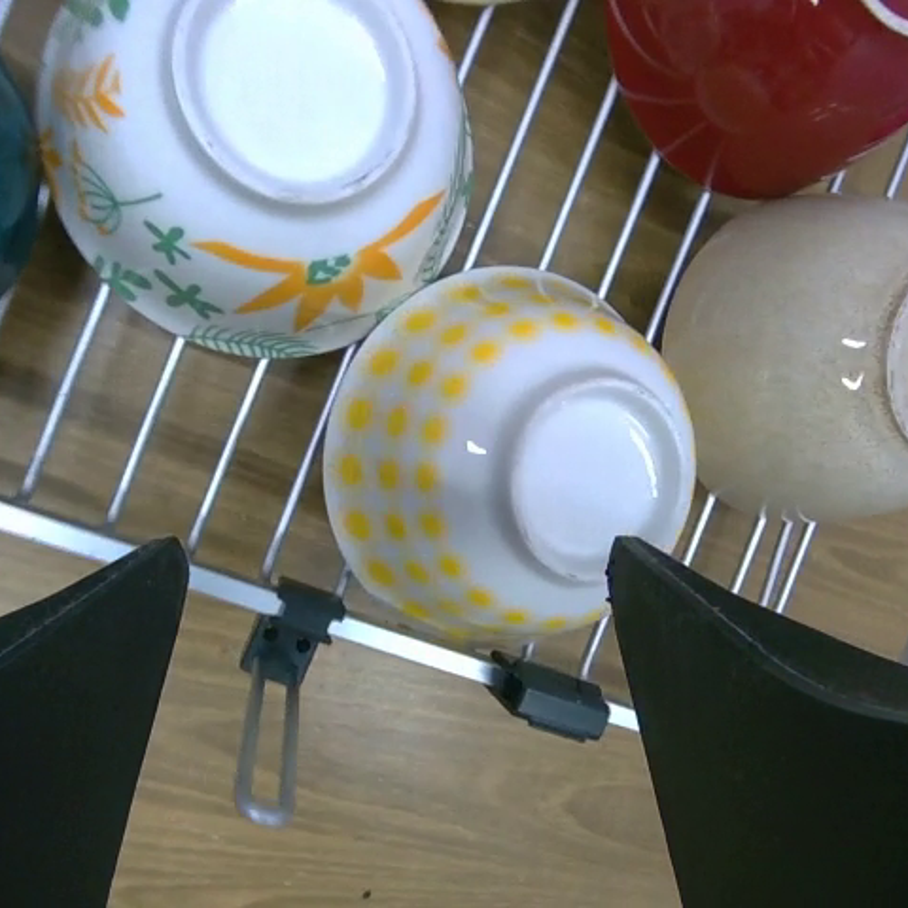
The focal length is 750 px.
A person stands in front of the camera, facing it. Which of their hands, left or right, is nearer to the beige bowl located at <844, 335>?
Left

Does the part of the orange-green floral bowl located at <260, 159> lie within pixel columns width / 2 to width?
No

After mirroring the image top-to-bottom, is the orange-green floral bowl located at <260, 159> on the right or left side?
Left

